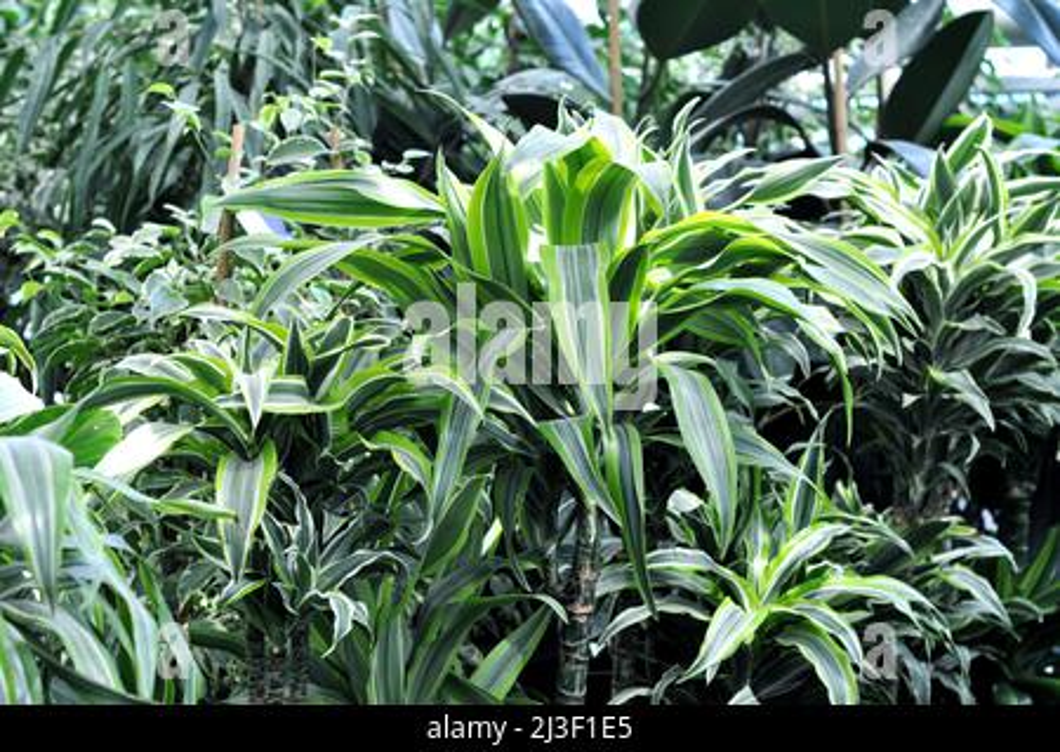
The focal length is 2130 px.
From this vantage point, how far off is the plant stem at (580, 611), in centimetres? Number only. 230
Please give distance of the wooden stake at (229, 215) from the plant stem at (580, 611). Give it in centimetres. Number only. 64
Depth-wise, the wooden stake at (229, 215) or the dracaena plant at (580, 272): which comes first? dracaena plant
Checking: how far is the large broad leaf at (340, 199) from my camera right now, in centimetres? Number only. 221
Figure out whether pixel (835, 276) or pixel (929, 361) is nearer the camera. pixel (835, 276)
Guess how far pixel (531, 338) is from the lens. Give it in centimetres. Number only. 221
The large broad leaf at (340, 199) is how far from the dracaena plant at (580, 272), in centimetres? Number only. 27
